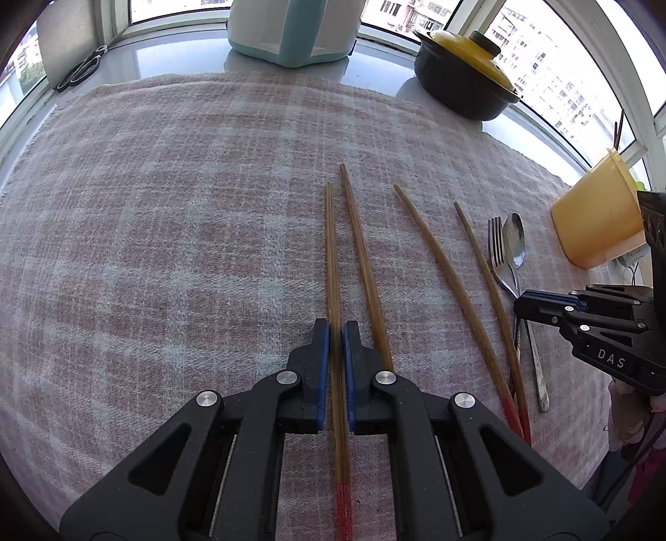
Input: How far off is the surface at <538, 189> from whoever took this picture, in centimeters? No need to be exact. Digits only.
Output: 27
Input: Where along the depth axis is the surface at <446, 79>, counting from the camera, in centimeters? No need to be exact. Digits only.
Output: 24
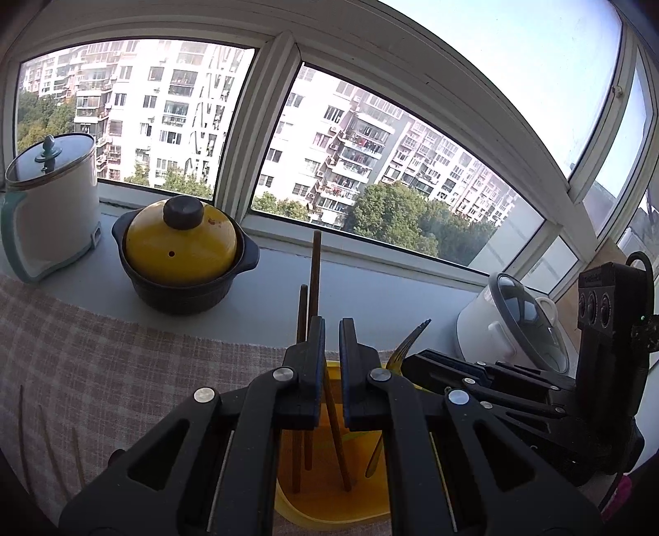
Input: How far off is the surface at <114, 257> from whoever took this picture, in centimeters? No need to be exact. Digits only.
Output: 28
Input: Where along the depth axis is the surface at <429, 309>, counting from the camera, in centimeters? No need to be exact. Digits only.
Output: 51
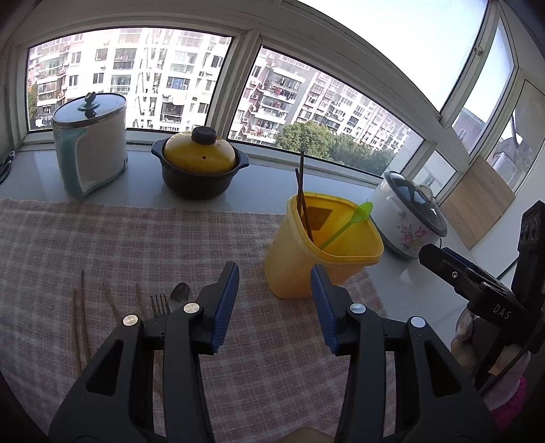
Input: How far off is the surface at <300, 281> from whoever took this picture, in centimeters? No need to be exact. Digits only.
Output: 27
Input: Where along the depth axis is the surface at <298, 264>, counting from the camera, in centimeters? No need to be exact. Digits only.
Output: 25
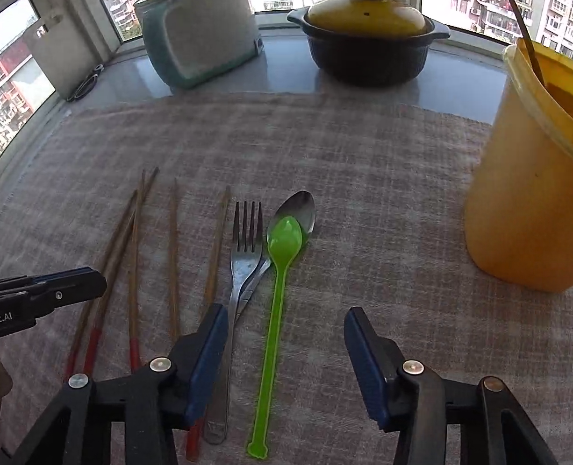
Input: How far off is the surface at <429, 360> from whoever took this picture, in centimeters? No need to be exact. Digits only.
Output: 16
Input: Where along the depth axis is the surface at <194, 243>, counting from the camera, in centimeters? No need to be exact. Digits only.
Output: 23
